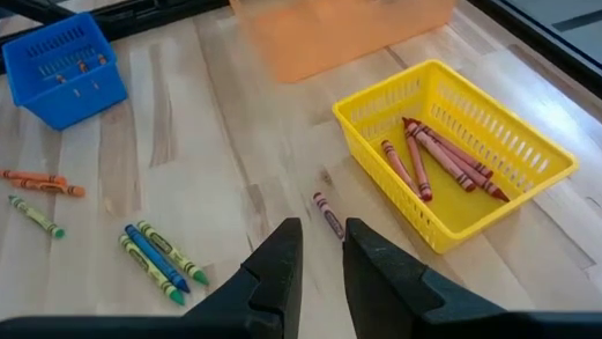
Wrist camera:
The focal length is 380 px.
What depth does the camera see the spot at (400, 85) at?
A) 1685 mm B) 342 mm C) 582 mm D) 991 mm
B)
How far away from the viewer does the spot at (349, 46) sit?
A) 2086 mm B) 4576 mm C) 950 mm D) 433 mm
D)
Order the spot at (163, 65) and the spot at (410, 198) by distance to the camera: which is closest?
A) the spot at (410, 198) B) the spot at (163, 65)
A)
